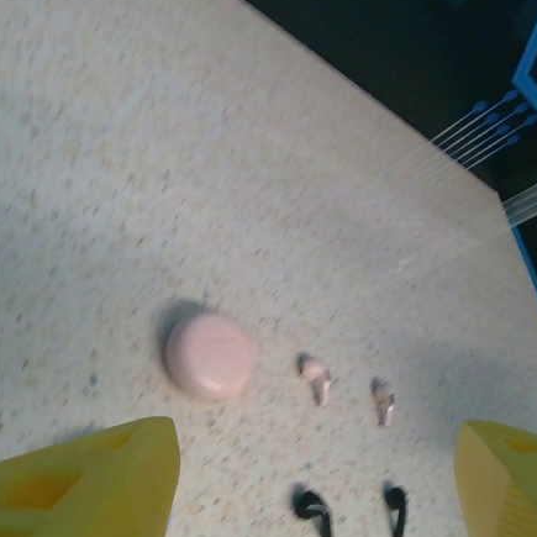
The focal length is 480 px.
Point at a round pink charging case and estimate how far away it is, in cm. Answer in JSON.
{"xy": [210, 356], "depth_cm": 24.7}
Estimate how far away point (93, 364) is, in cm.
22.1
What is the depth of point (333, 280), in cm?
38.8
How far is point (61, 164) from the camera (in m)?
0.255
